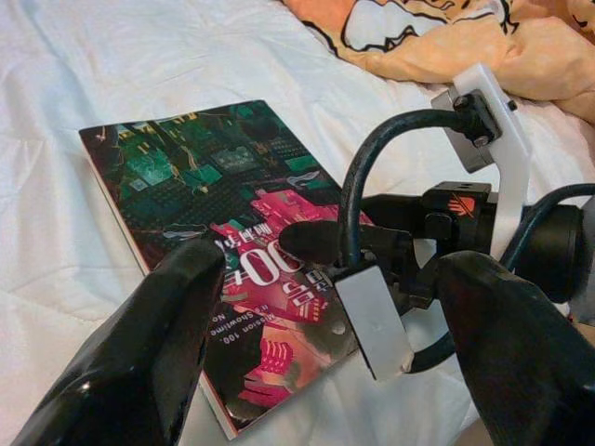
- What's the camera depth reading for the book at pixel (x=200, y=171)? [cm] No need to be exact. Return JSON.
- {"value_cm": 24}
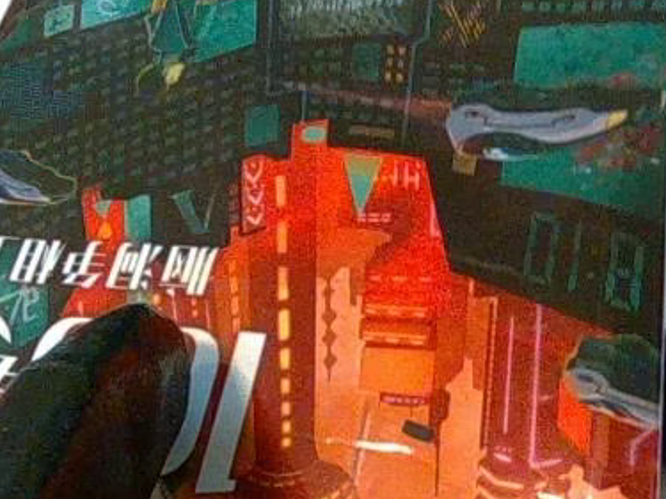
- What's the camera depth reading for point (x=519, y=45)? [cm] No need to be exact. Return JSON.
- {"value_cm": 11}
